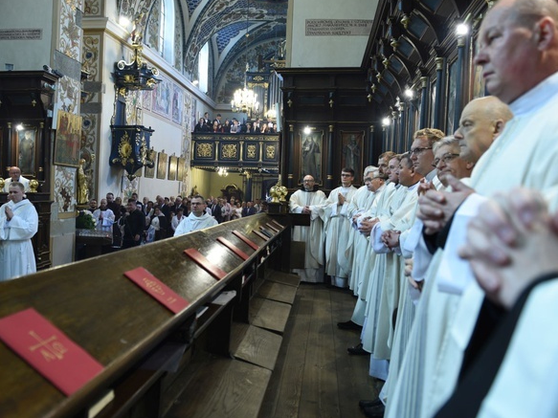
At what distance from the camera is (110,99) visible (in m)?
14.0

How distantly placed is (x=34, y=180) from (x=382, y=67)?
7.34 m

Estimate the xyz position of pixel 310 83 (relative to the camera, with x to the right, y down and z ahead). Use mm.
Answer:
(717, -2861, 10594)

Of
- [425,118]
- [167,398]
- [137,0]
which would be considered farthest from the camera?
[137,0]

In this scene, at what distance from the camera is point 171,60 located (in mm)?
19475

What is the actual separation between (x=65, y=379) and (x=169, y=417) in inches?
51.9

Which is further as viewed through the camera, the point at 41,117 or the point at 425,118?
the point at 41,117

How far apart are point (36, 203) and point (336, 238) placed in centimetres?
574

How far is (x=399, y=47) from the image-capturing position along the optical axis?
21.8 feet

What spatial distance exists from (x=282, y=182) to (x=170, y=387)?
8.11m

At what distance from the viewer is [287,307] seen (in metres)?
5.34

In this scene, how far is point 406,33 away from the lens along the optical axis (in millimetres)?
5860

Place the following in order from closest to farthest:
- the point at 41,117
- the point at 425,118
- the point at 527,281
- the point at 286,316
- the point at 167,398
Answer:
the point at 527,281
the point at 167,398
the point at 286,316
the point at 425,118
the point at 41,117

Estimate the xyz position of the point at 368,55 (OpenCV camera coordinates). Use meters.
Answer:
(1.77, -3.02, 9.20)

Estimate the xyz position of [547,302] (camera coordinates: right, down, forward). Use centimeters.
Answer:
(38, 13, 66)

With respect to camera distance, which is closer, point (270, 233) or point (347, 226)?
point (270, 233)

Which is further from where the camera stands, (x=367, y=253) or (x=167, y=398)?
(x=367, y=253)

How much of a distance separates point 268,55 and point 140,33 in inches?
535

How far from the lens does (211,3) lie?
2097cm

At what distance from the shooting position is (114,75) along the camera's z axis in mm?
14118

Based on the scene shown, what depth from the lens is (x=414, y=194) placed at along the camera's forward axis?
12.3 ft

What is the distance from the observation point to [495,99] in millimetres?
2260

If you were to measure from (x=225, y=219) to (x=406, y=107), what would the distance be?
9.33m
